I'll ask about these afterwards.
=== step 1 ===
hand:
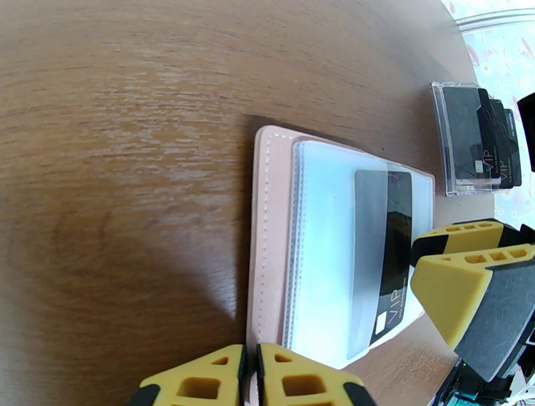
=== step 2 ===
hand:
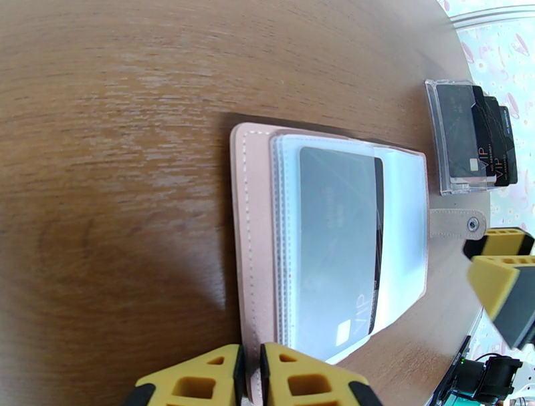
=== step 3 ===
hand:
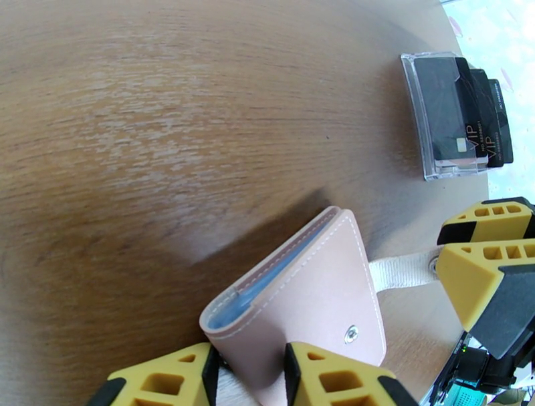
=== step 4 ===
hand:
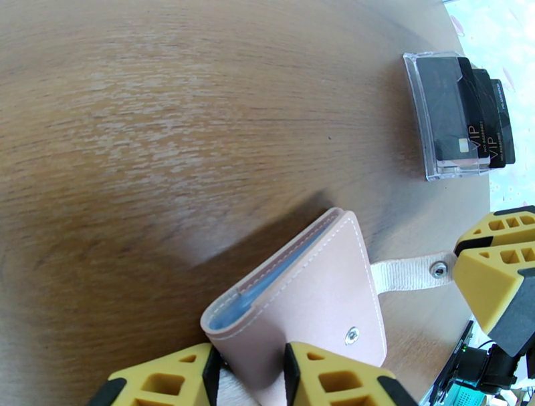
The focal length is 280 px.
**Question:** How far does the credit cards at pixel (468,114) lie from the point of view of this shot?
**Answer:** Judging by eye, the credit cards at pixel (468,114) are 6.0 in from the camera.

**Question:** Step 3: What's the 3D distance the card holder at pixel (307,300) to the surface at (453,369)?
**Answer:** The real-world distance between the card holder at pixel (307,300) and the surface at (453,369) is approximately 17.6 in.

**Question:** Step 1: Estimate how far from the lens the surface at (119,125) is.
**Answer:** The camera sees the surface at (119,125) at a depth of 2.6 in.

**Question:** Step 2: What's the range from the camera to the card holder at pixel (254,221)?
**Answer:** The card holder at pixel (254,221) sits 3.4 in from the camera.

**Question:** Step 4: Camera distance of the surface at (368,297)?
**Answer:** The distance from the camera to the surface at (368,297) comes out to 4.6 in.

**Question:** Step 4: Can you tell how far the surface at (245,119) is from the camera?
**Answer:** Seen from the camera, the surface at (245,119) lies at a depth of 3.7 in.

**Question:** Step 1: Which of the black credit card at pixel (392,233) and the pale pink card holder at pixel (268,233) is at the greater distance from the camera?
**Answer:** Of the black credit card at pixel (392,233) and the pale pink card holder at pixel (268,233), the one sitting further away is the black credit card.

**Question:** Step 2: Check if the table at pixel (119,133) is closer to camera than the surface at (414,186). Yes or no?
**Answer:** yes

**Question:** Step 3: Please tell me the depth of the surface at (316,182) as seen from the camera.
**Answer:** The range from the camera to the surface at (316,182) is 4.5 in.

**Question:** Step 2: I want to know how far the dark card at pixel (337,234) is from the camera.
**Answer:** The image puts the dark card at pixel (337,234) at a depth of 4.0 in.

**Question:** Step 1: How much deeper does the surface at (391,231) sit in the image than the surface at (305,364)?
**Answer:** The camera's distance to the surface at (391,231) is greater than its distance to the surface at (305,364) by 2.0 in.

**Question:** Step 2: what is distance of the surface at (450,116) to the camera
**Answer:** The distance between the lens and the surface at (450,116) is 7.3 in.

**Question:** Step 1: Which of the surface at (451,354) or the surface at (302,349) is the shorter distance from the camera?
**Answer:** From the camera's viewpoint, the closer of the surface at (451,354) and the surface at (302,349) is the surface at (302,349).

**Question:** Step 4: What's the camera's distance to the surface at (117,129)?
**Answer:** Judging by eye, the surface at (117,129) is 2.8 in from the camera.

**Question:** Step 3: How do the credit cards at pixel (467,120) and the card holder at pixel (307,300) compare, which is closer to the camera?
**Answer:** Of the credit cards at pixel (467,120) and the card holder at pixel (307,300), the shallower in depth is the card holder.

